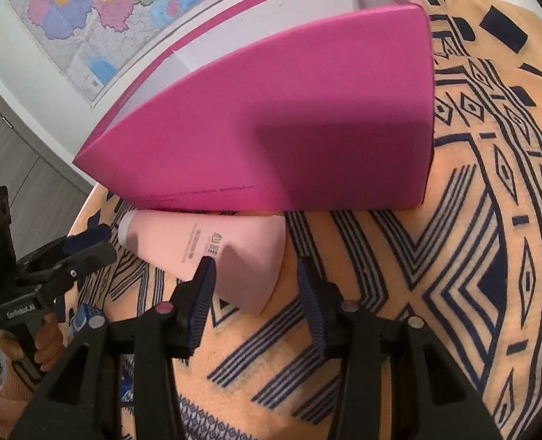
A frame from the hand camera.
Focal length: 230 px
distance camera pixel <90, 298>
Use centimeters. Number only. 21.2
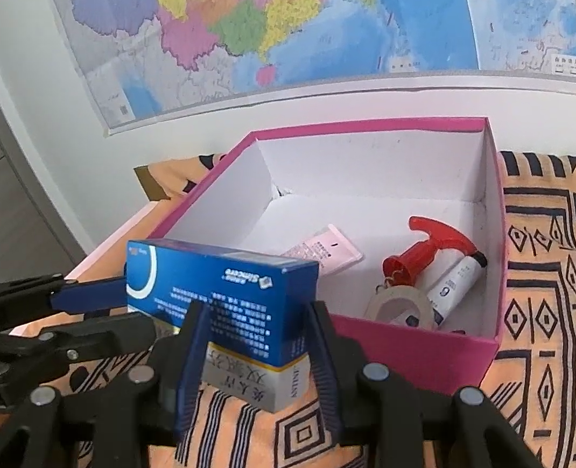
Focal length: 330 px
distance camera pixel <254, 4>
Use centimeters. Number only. 34.5
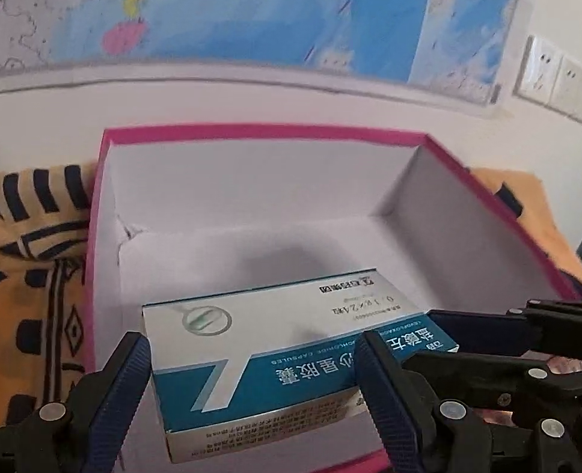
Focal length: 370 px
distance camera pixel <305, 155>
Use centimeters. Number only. 30.8
